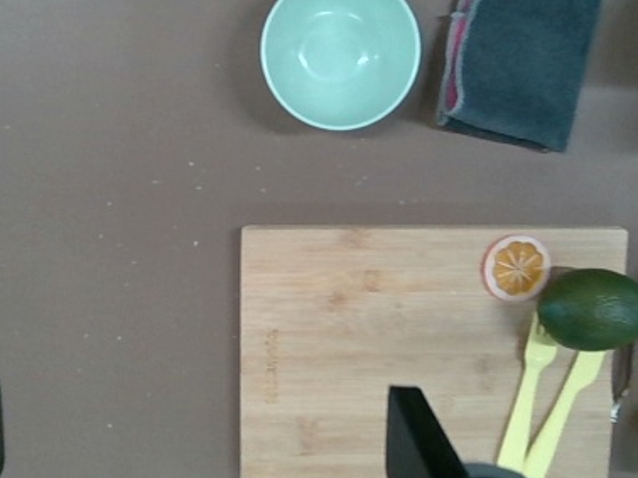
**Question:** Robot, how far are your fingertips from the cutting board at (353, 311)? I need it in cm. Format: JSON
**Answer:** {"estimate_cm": 41.5}

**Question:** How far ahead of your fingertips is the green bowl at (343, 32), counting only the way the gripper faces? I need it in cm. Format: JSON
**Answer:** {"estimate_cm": 38.0}

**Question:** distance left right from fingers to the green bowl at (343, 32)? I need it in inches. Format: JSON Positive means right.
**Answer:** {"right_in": 3.7}

